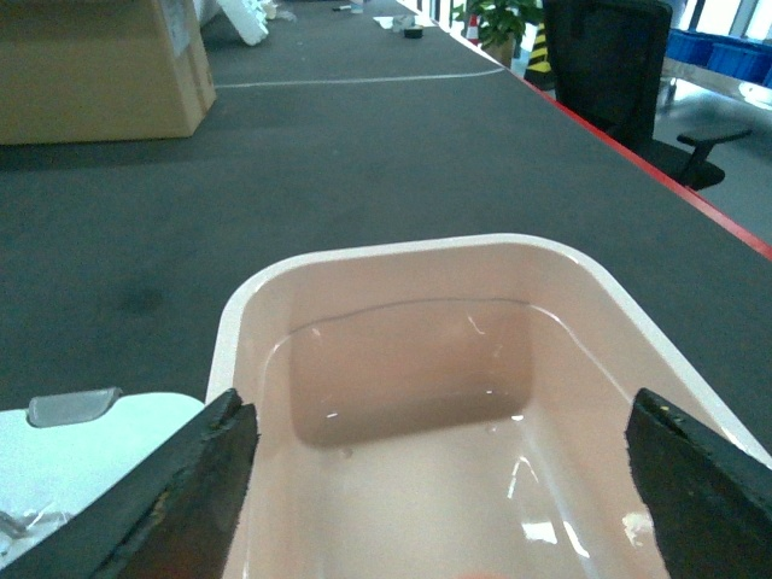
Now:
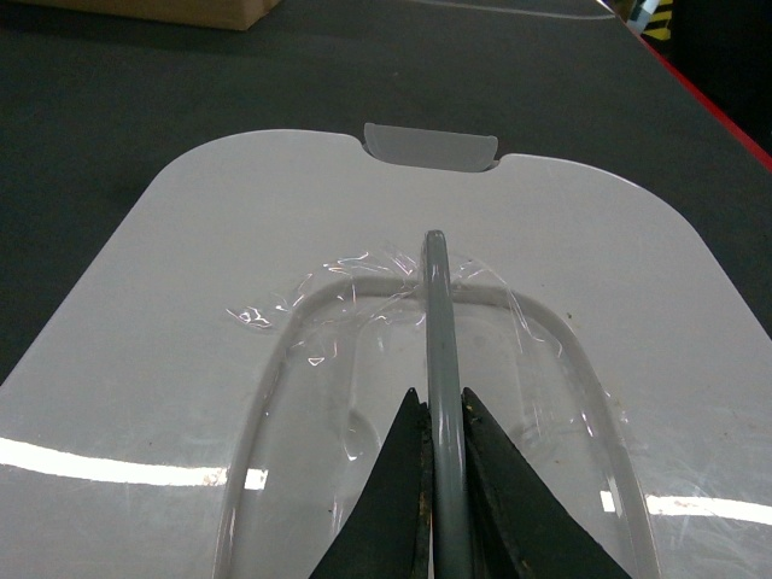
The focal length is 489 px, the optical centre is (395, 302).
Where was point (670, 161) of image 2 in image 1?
[578, 184]
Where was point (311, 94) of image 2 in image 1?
[268, 183]
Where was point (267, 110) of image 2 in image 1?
[234, 204]
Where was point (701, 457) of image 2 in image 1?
hidden
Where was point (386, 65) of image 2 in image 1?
[324, 145]
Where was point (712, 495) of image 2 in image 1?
hidden
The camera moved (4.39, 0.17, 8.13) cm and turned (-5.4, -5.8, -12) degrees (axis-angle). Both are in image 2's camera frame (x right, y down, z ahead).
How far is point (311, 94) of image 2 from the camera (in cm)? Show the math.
Same point in image 1: (268, 183)
Lens distortion: small
With the camera's turn undone = (268, 183) rotated by (5.4, 5.8, 12) degrees = (349, 117)
Shift in x = 349 - 311 = 38 px
Pixels from centre = 349 - 395 = -46 px
Depth = (focal length · move right - pixels from centre · move ahead) / shift = (489 · 4.39 - (-46) · 8.13) / 38 = (2146.71 - (-373.98)) / 38 = 2520.69 / 38 = 66.3 cm
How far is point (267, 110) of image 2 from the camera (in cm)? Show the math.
Same point in image 1: (234, 204)
Lens distortion: small
With the camera's turn undone = (234, 204) rotated by (5.4, 5.8, 12) degrees = (312, 132)
Shift in x = 312 - 267 = 45 px
Pixels from centre = 312 - 395 = -83 px
Depth = (focal length · move right - pixels from centre · move ahead) / shift = (489 · 4.39 - (-83) · 8.13) / 45 = (2146.71 - (-674.79)) / 45 = 2821.5 / 45 = 62.7 cm
